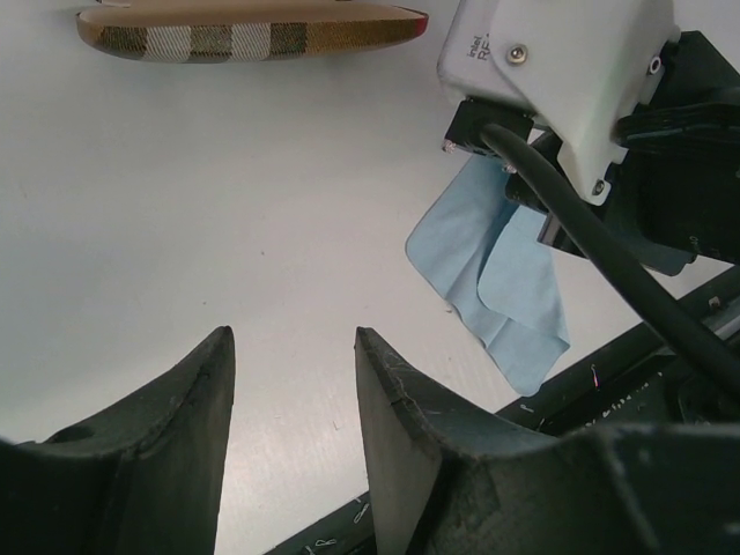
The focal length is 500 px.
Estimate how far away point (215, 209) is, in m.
0.237
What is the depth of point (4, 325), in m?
0.198
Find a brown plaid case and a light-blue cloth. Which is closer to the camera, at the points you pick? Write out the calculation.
Brown plaid case: at (148, 31), depth ≈ 17.6 cm
Light-blue cloth: at (475, 253), depth ≈ 30.2 cm
Compare the depths: 17.6 < 30.2
Closer to the camera: brown plaid case
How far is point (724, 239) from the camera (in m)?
0.158
